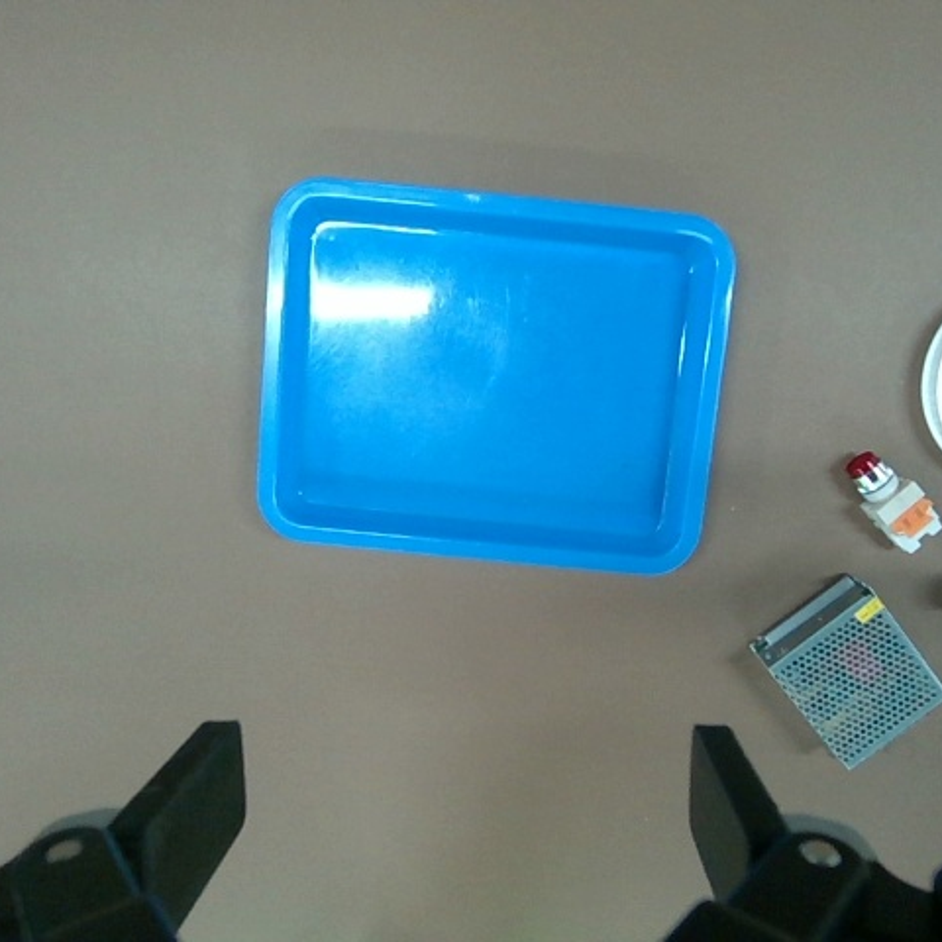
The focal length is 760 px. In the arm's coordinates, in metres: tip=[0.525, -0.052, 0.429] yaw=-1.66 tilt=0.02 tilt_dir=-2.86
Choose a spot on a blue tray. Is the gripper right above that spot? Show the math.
Blue tray: at (493, 367)
Going straight down, the gripper lands at: (497, 499)
Gap right in the image ≈ -0.001 m
Gap up in the image ≈ 0.101 m
Image right, in the arm's axes = (cos(yaw), sin(yaw)) = (cos(-1.66), sin(-1.66)) = (-0.089, -0.996)
Image up, in the arm's axes = (-sin(yaw), cos(yaw)) = (0.996, -0.089)
Move = gap right × image right + gap up × image up = -0.001 × (-0.089, -0.996) + 0.101 × (0.996, -0.089) = (0.101, -0.008) m
New position = tip + move = (0.525, -0.052) + (0.101, -0.008) = (0.626, -0.060) m
Length of the move = √(0.101² + (-0.008)²) = 0.101 m
Lined up (within 0.02 m)? 0.101 ≥ 0.02, so no
